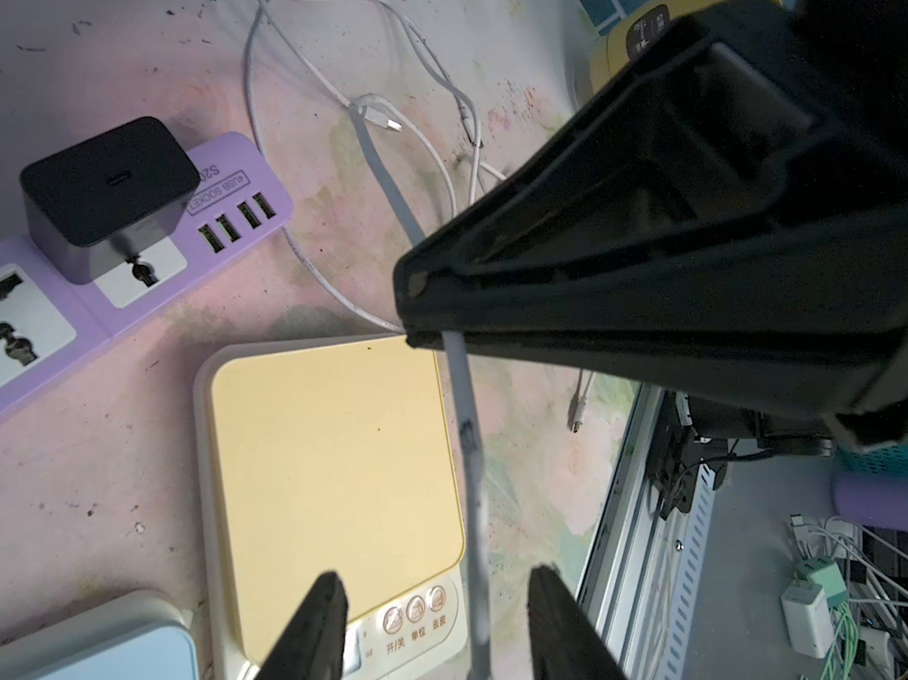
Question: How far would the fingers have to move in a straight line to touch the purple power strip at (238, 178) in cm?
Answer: 19.6 cm

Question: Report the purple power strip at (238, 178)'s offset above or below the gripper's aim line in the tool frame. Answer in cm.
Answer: 3.4 cm up

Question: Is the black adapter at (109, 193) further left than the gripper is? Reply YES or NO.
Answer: YES

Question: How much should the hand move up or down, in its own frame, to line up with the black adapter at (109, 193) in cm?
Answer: 4.7 cm up

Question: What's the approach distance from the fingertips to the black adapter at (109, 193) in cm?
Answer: 9.3 cm

